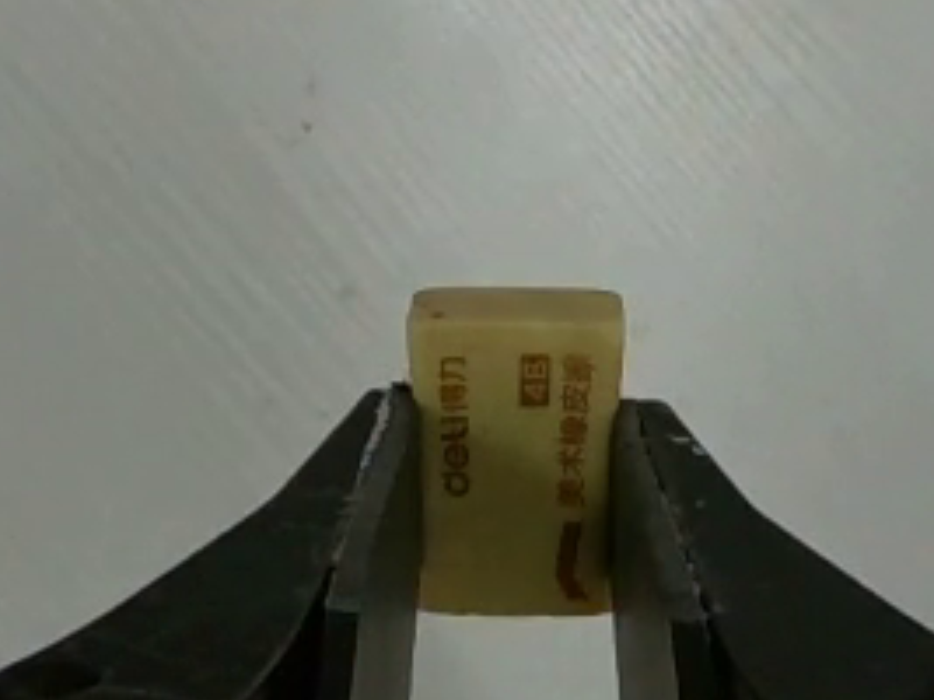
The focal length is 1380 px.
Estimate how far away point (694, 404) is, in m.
0.28
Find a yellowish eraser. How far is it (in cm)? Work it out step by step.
Location: (512, 369)
Endpoints: (515, 288), (515, 614)
Span in the image = 614 - 288 = 326 px
Actual span: about 3.4 cm
Distance = focal length * actual span / span in the image = 1380 * 3.4 / 326 = 14.4 cm
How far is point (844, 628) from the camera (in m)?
0.08
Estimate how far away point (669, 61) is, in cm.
28.7
